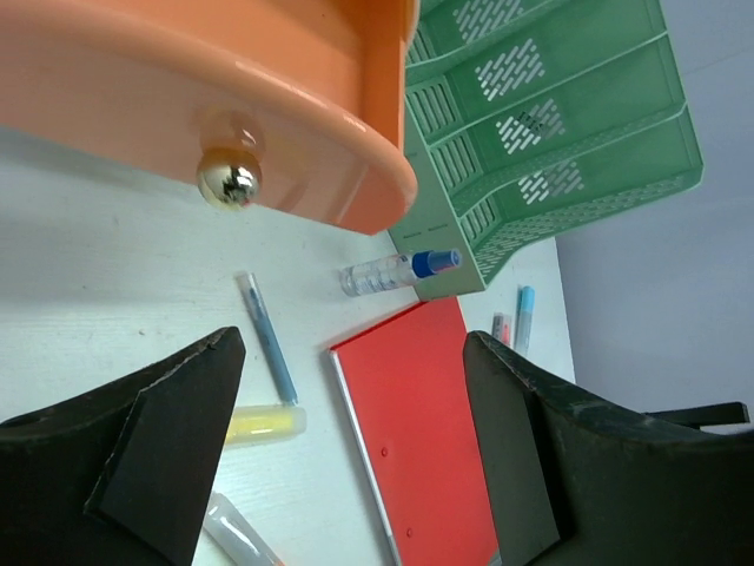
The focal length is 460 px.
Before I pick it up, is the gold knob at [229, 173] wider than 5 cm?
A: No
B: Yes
A
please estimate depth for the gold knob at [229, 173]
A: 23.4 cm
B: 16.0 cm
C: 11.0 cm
B
